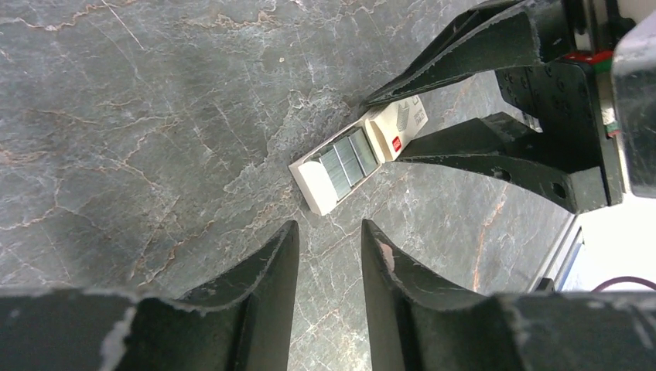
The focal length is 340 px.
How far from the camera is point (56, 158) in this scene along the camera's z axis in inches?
4.51

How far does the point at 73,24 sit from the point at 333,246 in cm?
15.4

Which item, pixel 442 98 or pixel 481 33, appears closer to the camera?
pixel 481 33

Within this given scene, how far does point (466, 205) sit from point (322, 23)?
0.203 m

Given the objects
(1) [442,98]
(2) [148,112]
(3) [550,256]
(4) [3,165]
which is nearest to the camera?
(4) [3,165]

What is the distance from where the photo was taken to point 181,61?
14.4 centimetres

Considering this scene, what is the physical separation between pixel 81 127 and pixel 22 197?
30 mm

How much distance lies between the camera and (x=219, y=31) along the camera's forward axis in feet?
0.512

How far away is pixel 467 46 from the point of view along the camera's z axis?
5.81 inches

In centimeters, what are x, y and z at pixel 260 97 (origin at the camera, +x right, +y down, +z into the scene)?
(-3.7, -4.5, 16.9)

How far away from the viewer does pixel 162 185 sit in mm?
137

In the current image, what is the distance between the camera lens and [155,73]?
13.7cm

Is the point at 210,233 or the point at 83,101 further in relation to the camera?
the point at 210,233

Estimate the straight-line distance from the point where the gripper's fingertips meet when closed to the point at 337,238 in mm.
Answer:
51

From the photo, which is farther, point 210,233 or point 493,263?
point 493,263

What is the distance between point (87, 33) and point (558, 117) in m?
0.193

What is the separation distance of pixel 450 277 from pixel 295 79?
20.6 centimetres

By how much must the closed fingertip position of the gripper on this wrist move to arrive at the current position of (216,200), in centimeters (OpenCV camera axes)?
(-5.1, -1.2, 0.2)

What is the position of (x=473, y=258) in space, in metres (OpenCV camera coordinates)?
(0.129, 0.067, 0.308)

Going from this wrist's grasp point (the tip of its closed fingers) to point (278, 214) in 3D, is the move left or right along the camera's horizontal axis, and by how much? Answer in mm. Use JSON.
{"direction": "left", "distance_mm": 26}

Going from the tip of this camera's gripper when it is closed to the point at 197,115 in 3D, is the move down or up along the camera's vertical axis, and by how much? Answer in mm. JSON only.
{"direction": "up", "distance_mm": 50}

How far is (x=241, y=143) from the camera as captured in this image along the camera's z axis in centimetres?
16.1

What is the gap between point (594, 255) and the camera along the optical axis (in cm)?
58.5

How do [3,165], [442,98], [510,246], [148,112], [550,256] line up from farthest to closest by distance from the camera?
[550,256] > [510,246] > [442,98] > [148,112] > [3,165]

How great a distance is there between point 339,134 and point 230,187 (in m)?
0.071

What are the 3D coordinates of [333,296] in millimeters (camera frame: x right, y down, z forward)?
(0, 64, 194)

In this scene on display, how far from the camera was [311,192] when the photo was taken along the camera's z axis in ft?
0.560
